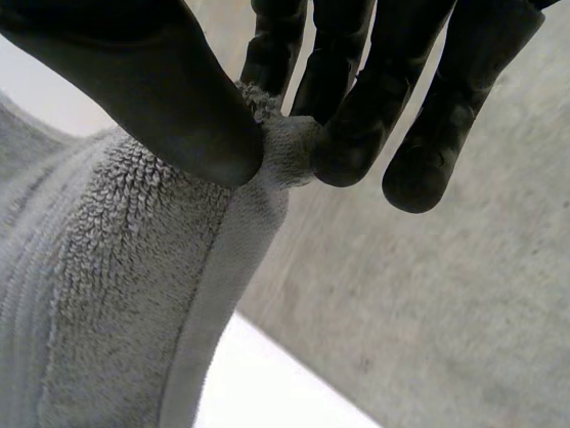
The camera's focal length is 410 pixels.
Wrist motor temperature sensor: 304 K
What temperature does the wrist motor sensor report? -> 304 K
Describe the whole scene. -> Black robot fingers reach in from the top of the picture and grip a corner of a grey, looped-texture cloth. The cloth hangs down the left side, with a plain white surface partly visible behind it. The rest of the background is a blurry, mottled grey-beige surface.
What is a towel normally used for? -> It is normally used for drying things, such as skin or dishes.
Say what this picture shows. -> A black robotic hand is pinching the edge of a grey terry cloth that looks like a towel.
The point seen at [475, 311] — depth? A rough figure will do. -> 24 inches
